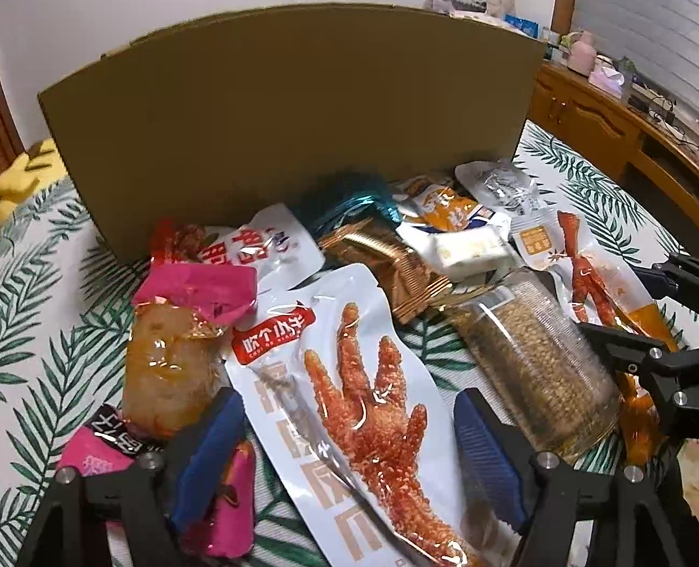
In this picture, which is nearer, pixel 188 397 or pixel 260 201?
pixel 188 397

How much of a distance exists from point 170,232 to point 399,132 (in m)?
0.146

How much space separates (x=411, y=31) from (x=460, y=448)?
0.197 metres

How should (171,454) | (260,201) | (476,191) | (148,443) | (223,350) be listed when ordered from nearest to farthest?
(171,454) < (148,443) < (223,350) < (260,201) < (476,191)

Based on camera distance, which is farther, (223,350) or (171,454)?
(223,350)

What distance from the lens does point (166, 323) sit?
11.0cm

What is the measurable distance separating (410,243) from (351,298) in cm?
5.5

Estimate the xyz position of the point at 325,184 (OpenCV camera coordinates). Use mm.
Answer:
(-14, -61, 196)

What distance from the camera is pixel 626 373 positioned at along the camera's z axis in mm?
112

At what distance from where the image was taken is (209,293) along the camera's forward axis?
0.129 meters

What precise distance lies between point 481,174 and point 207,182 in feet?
0.599

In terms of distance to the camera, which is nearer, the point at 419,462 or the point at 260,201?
the point at 419,462

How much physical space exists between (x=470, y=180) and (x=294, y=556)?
0.787 feet

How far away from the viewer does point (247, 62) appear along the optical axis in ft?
0.392

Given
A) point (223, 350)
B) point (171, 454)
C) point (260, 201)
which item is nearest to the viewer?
point (171, 454)

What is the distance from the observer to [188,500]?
0.201 ft

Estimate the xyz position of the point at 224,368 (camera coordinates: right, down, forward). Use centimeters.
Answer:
(-5.2, 3.4, 12.5)

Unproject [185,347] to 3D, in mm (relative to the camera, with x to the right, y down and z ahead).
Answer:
(-59, 22, 107)

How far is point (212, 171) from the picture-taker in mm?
156

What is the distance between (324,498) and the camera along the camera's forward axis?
0.098 meters

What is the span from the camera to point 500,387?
0.409ft

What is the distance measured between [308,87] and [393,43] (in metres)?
0.051

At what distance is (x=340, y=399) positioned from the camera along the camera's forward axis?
0.113 metres
